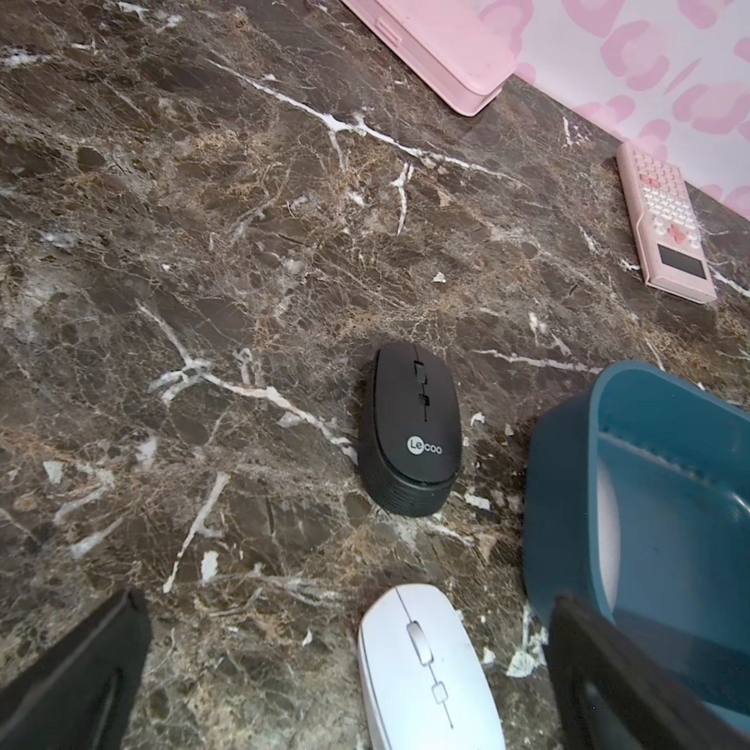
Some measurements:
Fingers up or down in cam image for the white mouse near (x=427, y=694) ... down
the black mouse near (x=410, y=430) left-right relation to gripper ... right
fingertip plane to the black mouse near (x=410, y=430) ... 127 mm
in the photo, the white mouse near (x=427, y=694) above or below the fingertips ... below
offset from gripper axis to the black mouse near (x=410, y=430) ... 35 mm right, then 40 mm down
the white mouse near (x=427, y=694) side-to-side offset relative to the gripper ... 37 mm right
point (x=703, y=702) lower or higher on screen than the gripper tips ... lower
